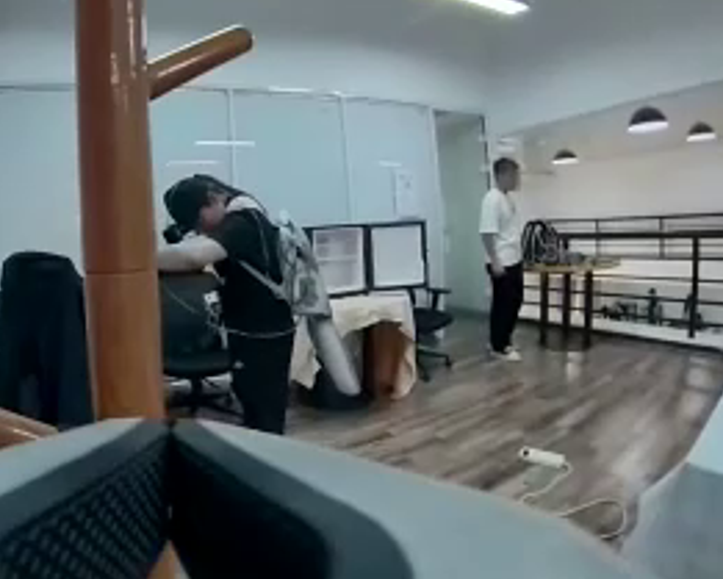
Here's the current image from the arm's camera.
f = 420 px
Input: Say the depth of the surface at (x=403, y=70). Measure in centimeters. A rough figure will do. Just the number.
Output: 396
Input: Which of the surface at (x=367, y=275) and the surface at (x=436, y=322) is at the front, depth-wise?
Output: surface at (x=367, y=275)
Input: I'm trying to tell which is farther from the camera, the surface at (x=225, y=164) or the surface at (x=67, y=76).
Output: surface at (x=225, y=164)
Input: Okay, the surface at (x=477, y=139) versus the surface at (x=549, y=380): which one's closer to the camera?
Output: surface at (x=549, y=380)
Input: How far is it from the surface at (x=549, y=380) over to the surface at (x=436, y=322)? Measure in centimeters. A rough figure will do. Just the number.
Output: 94
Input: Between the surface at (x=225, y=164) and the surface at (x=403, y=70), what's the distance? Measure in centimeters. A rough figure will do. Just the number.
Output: 213
